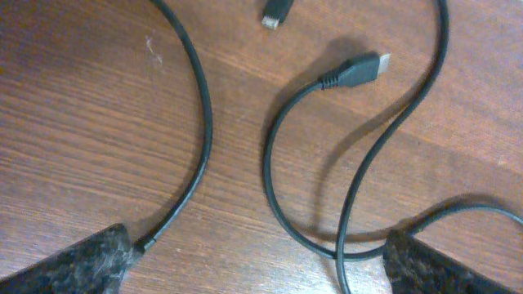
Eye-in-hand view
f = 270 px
Question: How should the TCP move, along its own three axes, to reach the small plug at x=360, y=69?
1) 7 cm to the right, then 4 cm up, then 12 cm forward
2) 7 cm to the right, then 4 cm down, then 12 cm forward
3) 7 cm to the left, then 4 cm down, then 12 cm forward
4) 7 cm to the left, then 4 cm up, then 12 cm forward
Answer: 1

Question: how far till the fingertips are even with the USB plug at x=274, y=15
1) 13 cm
2) 19 cm
Answer: 1

Question: I'm trying to aim at the USB plug at x=274, y=15 — tell me the sideways and up/down shift.
1) 1 cm to the right, then 7 cm down
2) 1 cm to the right, then 7 cm up
Answer: 2

